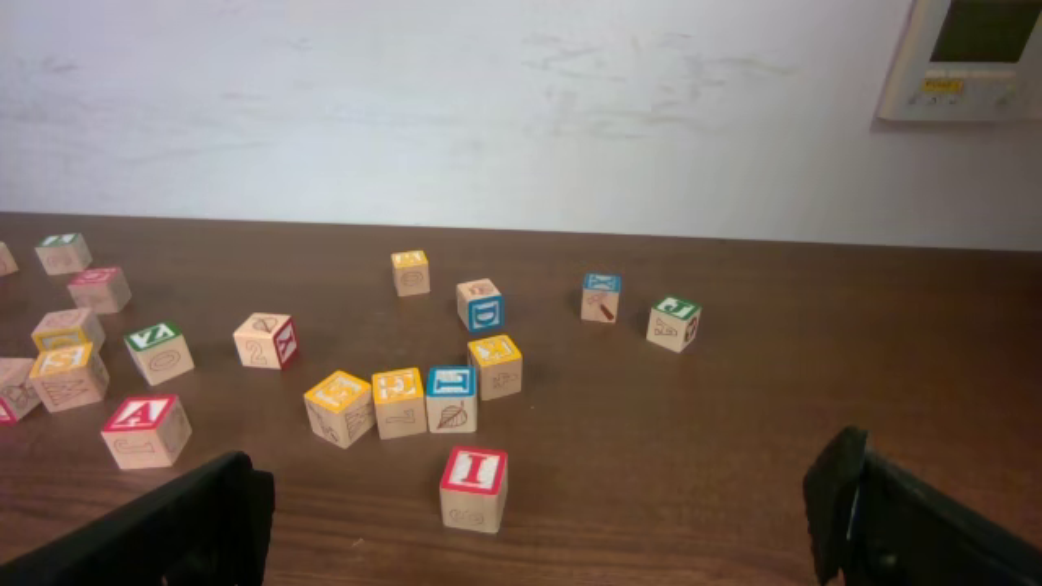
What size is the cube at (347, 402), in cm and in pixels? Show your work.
True size ≈ 4.4 cm
Opposite edges: (315, 430), (368, 385)
Size in pixels = √((368 − 315)² + (430 − 385)²) = 70 px
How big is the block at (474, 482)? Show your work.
True size ≈ 4.1 cm
Opposite edges: (467, 529), (480, 449)
Size in pixels = √((480 − 467)² + (529 − 449)²) = 81 px
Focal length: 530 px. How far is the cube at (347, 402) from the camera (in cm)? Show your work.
Depth = focal length × true size / size in pixels = 530 × 4.4 / 70 = 33.3 cm
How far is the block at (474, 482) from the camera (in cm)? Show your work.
Depth = focal length × true size / size in pixels = 530 × 4.1 / 81 = 26.8 cm
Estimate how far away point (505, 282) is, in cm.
51.6
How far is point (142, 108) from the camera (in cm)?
58.7
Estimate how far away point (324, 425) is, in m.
0.33
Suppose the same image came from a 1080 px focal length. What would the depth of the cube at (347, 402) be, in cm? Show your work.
Depth = focal length × true size / size in pixels = 1080 × 4.4 / 70 = 67.9 cm
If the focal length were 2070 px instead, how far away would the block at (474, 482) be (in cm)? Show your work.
Depth = focal length × true size / size in pixels = 2070 × 4.1 / 81 = 104.8 cm
